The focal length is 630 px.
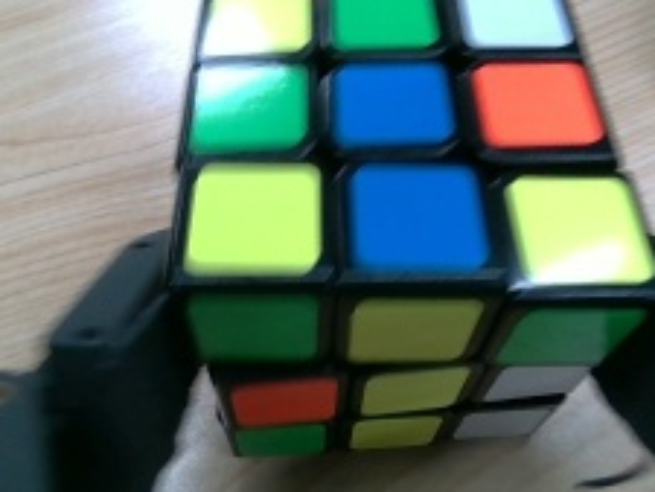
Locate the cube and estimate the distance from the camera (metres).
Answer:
(411, 202), 0.070 metres

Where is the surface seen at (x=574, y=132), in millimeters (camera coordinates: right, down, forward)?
(30, -14, 75)

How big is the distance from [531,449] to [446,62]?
0.073 meters

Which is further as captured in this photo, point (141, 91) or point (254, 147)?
point (141, 91)

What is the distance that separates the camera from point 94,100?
0.167m

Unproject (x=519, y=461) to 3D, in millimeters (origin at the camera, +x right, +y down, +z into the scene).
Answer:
(35, 39, 114)

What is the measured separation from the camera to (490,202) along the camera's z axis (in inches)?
2.77

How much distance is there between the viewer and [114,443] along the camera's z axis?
0.067 meters

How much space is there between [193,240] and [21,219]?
98 millimetres

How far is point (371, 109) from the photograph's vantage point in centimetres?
7.7

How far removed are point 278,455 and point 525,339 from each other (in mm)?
57

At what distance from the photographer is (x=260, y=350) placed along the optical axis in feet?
0.241

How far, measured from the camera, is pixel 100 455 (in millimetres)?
68

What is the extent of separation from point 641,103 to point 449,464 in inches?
4.24

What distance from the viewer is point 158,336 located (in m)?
0.074

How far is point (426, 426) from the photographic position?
0.096 metres

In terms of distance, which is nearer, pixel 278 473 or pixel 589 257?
pixel 589 257
